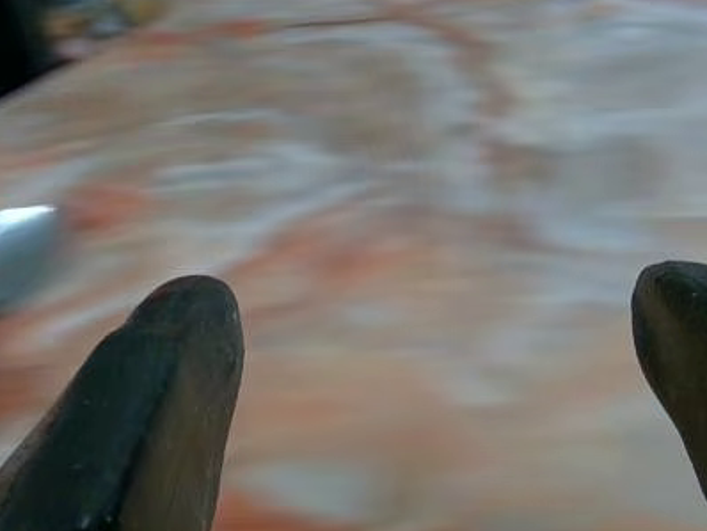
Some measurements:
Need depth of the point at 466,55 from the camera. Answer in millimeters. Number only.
429
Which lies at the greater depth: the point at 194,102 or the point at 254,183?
point at 194,102
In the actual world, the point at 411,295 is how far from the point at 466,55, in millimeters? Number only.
245
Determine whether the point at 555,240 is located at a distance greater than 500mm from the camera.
no
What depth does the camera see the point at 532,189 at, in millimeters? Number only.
283
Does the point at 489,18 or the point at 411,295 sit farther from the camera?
point at 489,18
